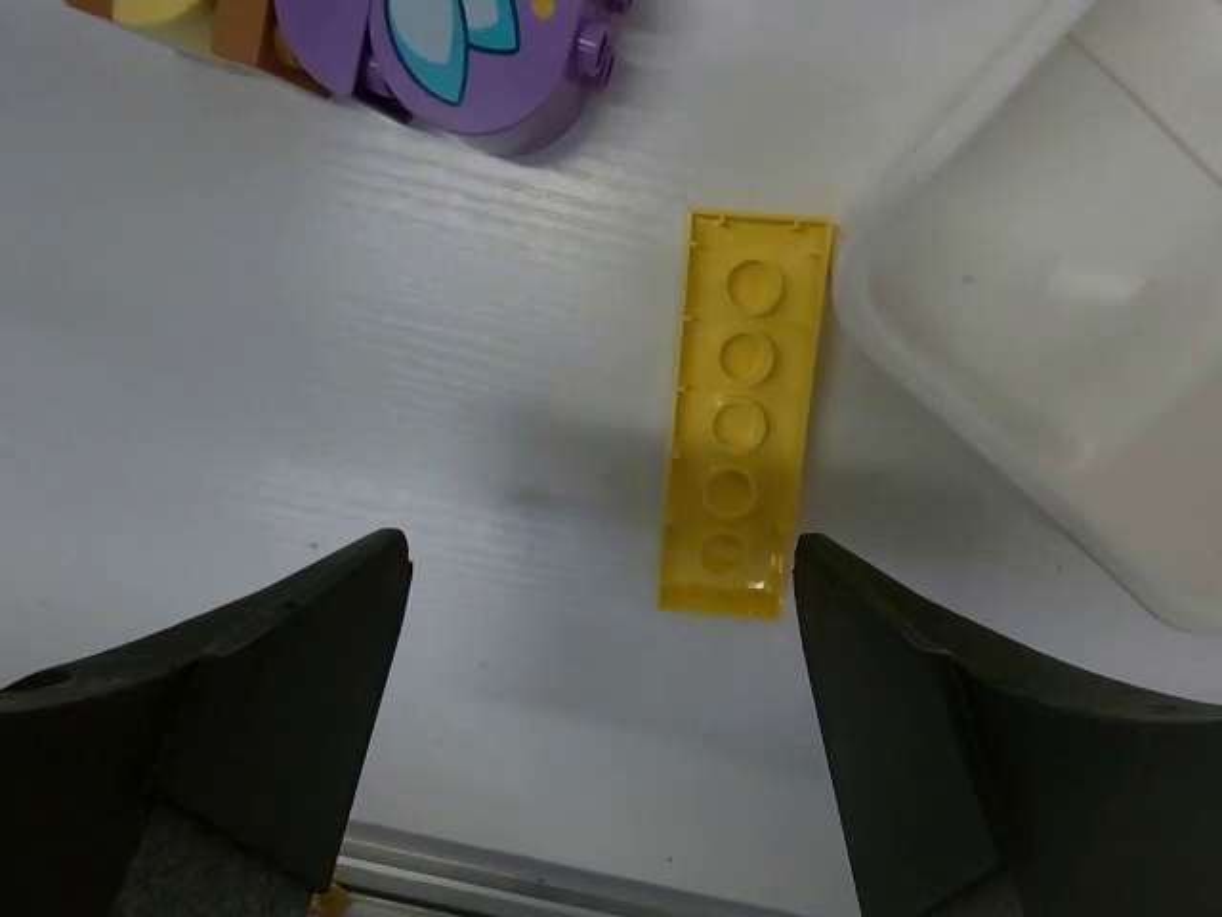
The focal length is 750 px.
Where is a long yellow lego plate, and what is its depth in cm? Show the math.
Pixel: (757, 266)
Opposite edges: (727, 614), (762, 215)
Span in pixels = sqrt((762 - 727)**2 + (614 - 215)**2) = 401 px
Physical span ~ 9.4 cm
Depth = focal length * physical span / span in pixels = 750 * 9.4 / 401 = 17.6 cm
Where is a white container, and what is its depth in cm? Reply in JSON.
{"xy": [1028, 276], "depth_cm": 16.8}
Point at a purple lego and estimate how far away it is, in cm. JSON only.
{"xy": [499, 71], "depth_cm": 13.9}
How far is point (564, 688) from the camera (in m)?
0.205
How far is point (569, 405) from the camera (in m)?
0.185
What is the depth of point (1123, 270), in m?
0.166
